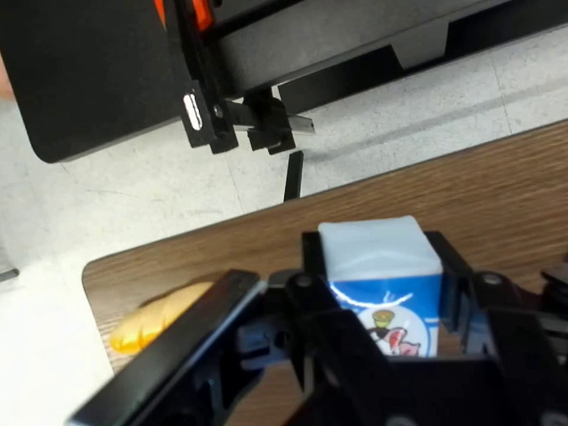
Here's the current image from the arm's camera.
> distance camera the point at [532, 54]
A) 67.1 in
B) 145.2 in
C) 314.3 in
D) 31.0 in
D
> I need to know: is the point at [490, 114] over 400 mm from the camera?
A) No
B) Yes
B
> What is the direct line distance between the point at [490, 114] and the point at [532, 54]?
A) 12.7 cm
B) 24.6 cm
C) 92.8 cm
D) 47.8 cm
A
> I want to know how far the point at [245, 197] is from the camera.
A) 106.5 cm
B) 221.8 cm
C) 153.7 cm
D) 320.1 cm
A
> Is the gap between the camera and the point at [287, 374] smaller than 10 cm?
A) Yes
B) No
B
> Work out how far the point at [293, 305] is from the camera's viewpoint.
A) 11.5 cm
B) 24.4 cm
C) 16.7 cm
A
